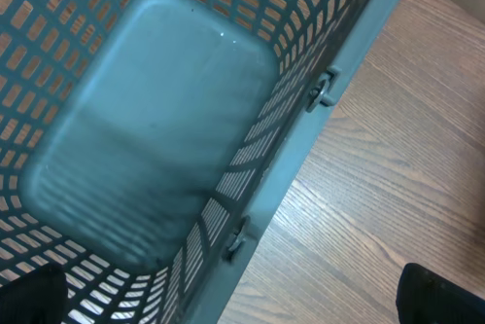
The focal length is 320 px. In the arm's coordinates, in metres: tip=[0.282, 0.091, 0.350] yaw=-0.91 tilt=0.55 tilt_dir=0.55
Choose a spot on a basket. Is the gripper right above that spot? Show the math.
Basket: at (122, 111)
Going straight down, the gripper lands at: (214, 236)
Offset right in the image ≈ -0.122 m
Offset up in the image ≈ 0.143 m
Image right, in the arm's axes = (cos(yaw), sin(yaw)) = (cos(-0.91), sin(-0.91)) = (0.614, -0.790)
Image up, in the arm's axes = (-sin(yaw), cos(yaw)) = (0.790, 0.614)
Move = offset right × image right + offset up × image up = -0.122 × (0.614, -0.790) + 0.143 × (0.790, 0.614) = (0.038, 0.184) m
New position = tip + move = (0.282, 0.091) + (0.038, 0.184) = (0.320, 0.275) m
Length of the move = √(0.038² + 0.184²) = 0.188 m
Lined up (within 0.02 m)? 0.188 ≥ 0.02, so no
